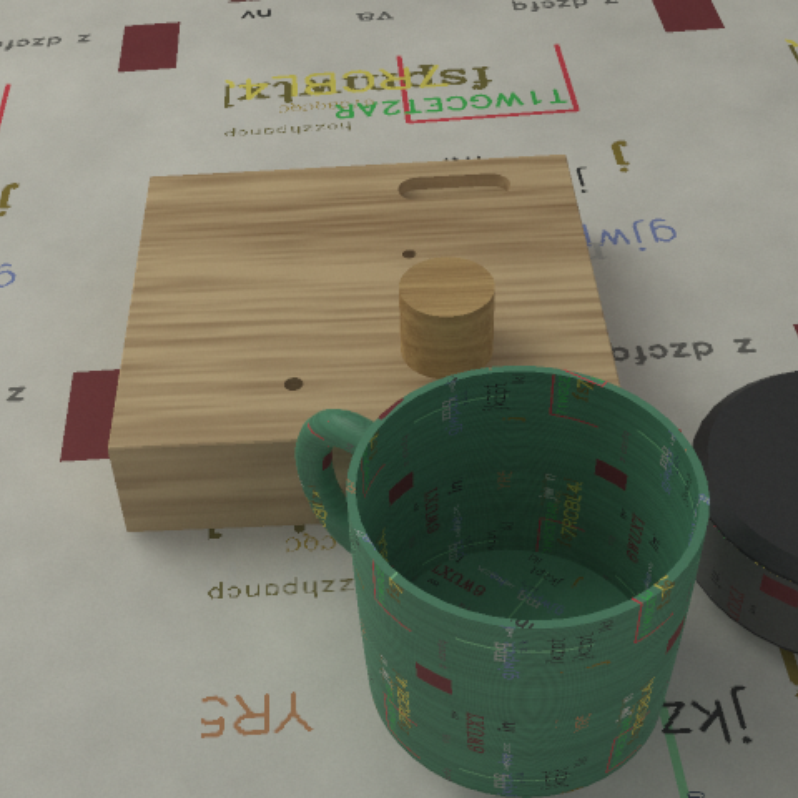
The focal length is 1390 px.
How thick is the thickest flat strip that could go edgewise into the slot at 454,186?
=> Around 1.4 centimeters
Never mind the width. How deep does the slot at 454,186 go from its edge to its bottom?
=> Around 0.5 centimeters
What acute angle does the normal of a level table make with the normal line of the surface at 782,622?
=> Around 90°
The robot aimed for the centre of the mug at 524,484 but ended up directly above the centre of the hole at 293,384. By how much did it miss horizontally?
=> Around 9.6 centimeters
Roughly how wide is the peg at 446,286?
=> Around 2.7 centimeters
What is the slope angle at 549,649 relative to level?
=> Around 89°
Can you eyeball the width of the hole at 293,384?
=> Around 0.6 centimeters
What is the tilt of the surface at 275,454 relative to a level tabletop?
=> Around 90°
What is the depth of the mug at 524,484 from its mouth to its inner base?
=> Around 6.6 centimeters
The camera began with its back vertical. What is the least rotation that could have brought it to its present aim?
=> Around 43°
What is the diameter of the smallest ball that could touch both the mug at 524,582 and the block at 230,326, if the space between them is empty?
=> Around 0.8 centimeters
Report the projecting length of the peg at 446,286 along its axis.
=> Around 2.4 centimeters
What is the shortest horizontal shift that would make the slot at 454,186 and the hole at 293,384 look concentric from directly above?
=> Around 11.0 centimeters
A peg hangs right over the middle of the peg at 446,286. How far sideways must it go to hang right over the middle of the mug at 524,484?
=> Around 9.1 centimeters
